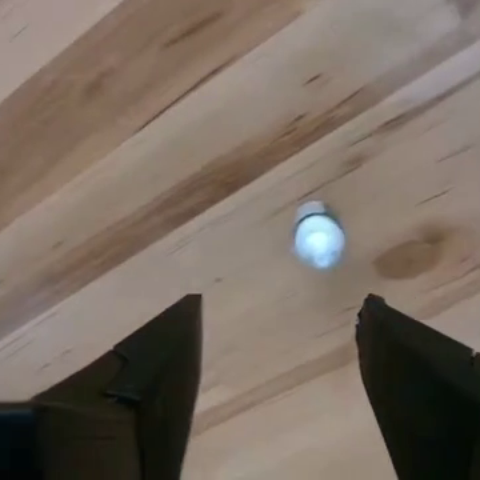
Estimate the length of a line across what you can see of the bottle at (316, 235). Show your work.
Actual size ≈ 1.8 cm
Edges: (295, 235), (344, 235)
Apparent size = 344 - 295 = 49 px
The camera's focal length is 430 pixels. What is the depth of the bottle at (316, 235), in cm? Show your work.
Depth = focal length * actual size / apparent size = 430 * 1.8 / 49 = 15.8 cm
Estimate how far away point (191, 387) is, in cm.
9.1
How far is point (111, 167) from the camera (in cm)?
19.2
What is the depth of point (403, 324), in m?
0.088
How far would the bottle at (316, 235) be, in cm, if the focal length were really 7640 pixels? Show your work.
Depth = focal length * actual size / apparent size = 7640 * 1.8 / 49 = 280.7 cm
